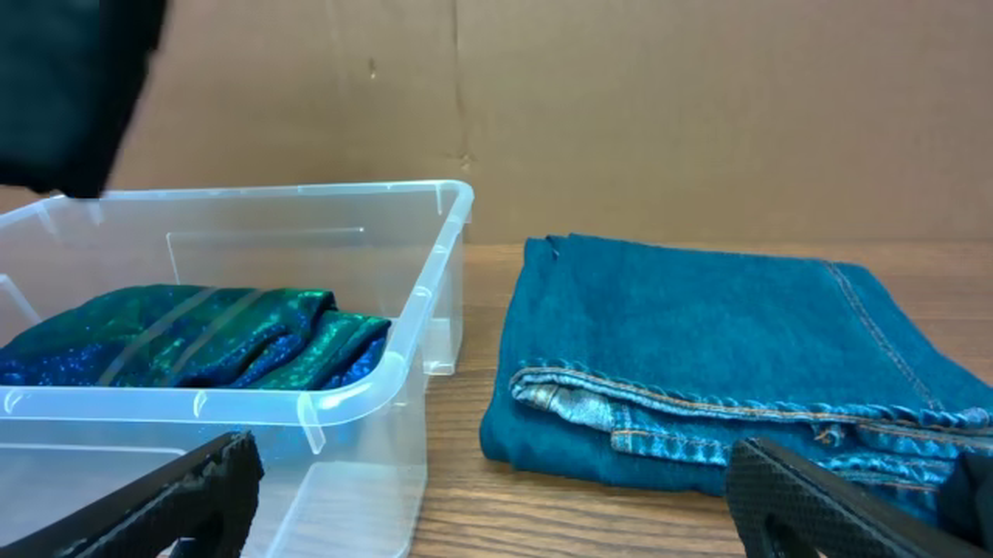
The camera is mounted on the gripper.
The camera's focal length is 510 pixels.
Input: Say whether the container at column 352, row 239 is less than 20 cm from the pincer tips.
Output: Nope
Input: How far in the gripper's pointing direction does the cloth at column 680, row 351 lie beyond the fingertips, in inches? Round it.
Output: About 9 in
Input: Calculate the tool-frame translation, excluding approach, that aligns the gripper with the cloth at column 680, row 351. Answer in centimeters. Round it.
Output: Right: 13 cm / down: 12 cm
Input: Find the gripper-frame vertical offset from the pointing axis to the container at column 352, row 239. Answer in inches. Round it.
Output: Down: 3 in
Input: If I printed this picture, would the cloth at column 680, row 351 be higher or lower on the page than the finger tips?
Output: Higher
